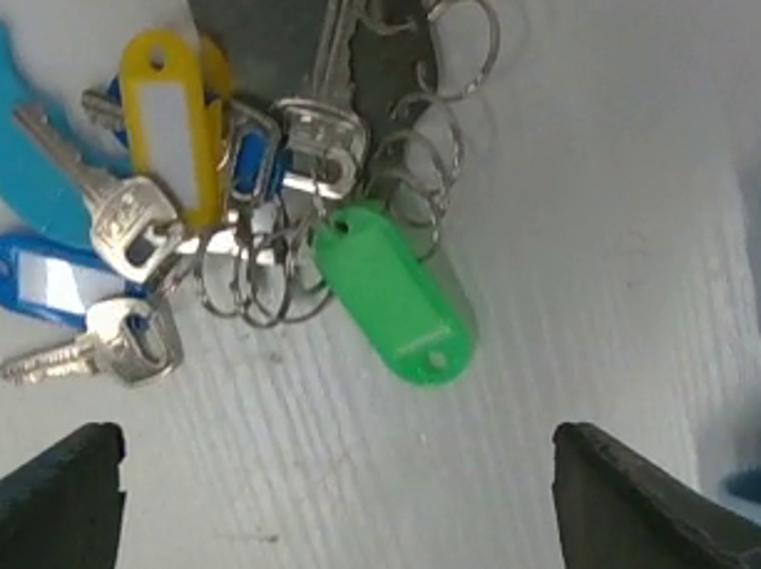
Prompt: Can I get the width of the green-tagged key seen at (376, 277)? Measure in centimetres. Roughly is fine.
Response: 2 cm

